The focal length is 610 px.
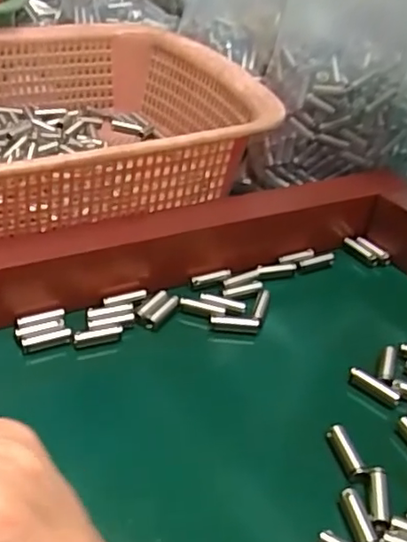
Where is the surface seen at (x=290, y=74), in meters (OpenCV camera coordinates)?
(0.054, -0.125, 0.409)

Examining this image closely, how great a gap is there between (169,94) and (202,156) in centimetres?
14.9

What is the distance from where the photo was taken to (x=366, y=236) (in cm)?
40.2

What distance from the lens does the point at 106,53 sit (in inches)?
19.61

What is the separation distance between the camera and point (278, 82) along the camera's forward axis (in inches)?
16.39

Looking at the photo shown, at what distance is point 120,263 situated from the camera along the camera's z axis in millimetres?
344

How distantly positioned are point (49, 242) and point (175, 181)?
9.5cm

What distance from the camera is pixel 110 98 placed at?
0.515 m

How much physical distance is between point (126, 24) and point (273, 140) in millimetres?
176

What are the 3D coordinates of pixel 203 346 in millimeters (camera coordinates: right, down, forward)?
(-1, 64, 510)

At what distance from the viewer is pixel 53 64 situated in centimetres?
48.6

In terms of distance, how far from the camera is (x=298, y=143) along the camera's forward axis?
0.411 meters

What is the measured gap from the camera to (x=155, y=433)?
52.4 centimetres

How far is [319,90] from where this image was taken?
390 mm

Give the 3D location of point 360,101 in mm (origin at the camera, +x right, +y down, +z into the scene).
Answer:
(93, -101, 387)

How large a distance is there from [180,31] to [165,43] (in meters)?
0.018

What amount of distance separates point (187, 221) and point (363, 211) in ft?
0.398

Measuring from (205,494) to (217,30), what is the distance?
0.381 m
